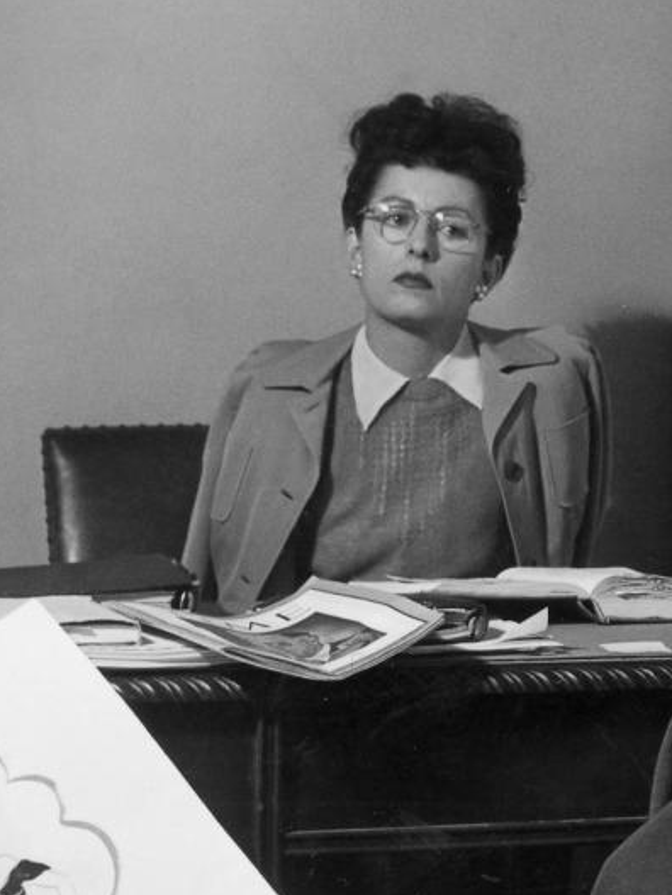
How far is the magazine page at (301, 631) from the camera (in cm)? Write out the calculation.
Edges: (125, 607), (398, 656)
Physical size ≈ 22.4 cm
Size in pixels = √((398 - 125)² + (656 - 607)²) = 277 px
Focal length ≈ 1700 px
Depth = focal length × physical size / size in pixels = 1700 × 22.4 / 277 = 137.5 cm
